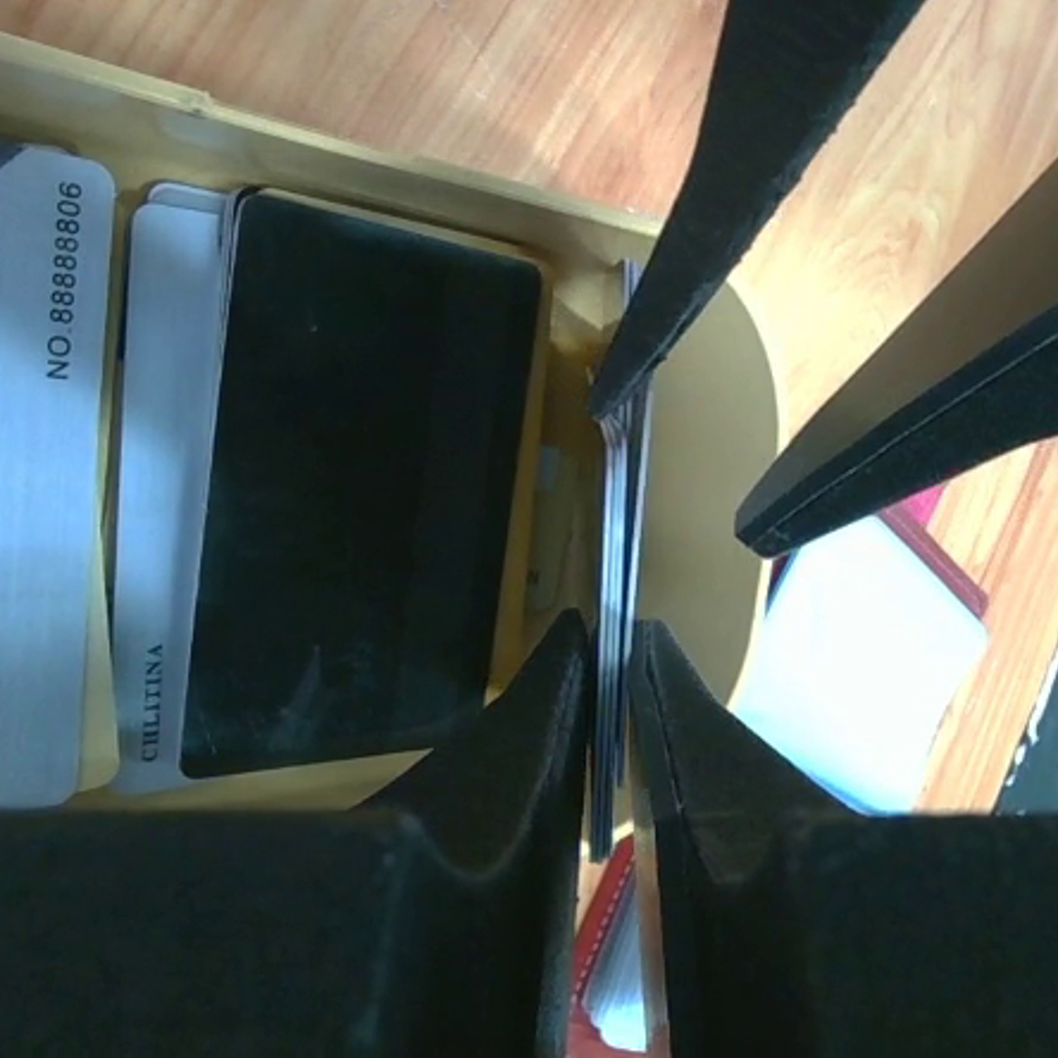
Measured from the camera, the black card at (380, 353) is 15.7 cm away.
The estimate for the length of the black card at (380, 353) is 8.3 cm.
